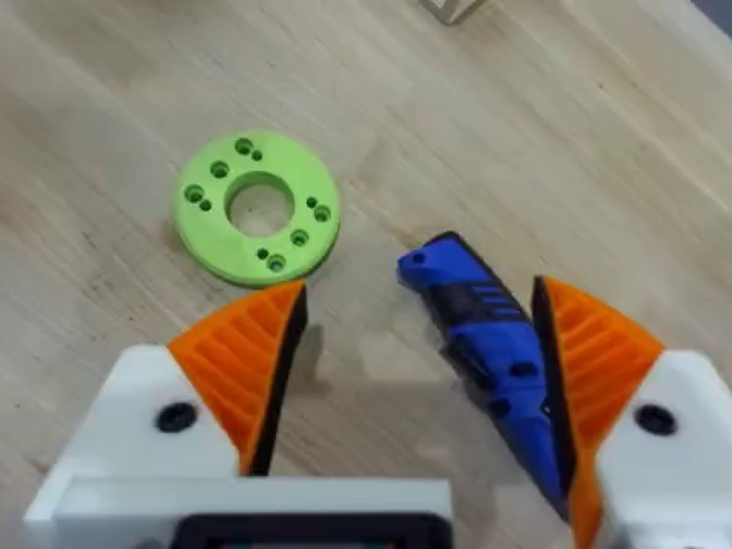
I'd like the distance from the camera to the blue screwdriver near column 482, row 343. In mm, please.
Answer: About 293 millimetres
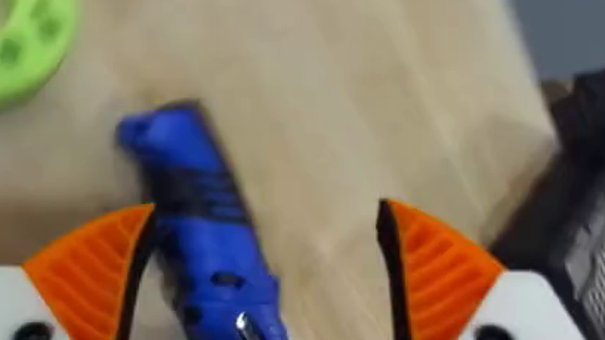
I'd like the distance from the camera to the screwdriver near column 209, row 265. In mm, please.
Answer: About 256 millimetres
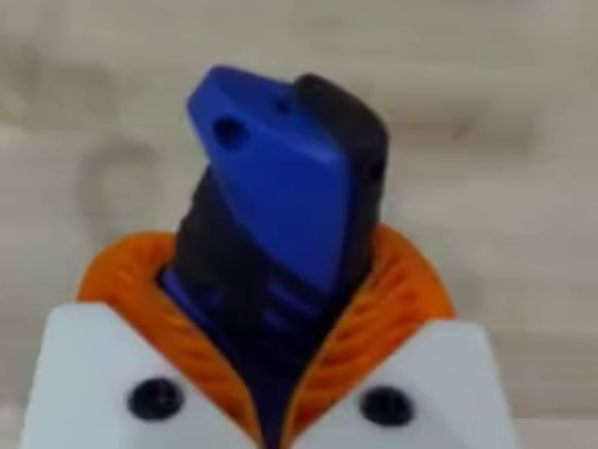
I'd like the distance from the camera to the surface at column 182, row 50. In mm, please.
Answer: About 374 millimetres
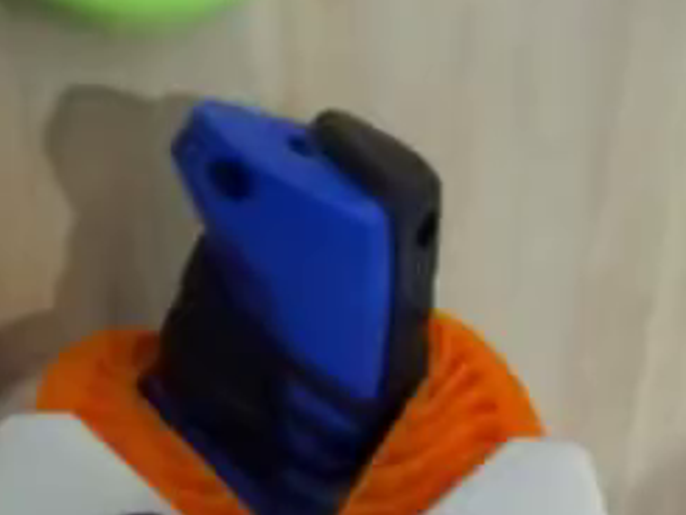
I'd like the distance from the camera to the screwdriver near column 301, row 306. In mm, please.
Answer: About 156 millimetres
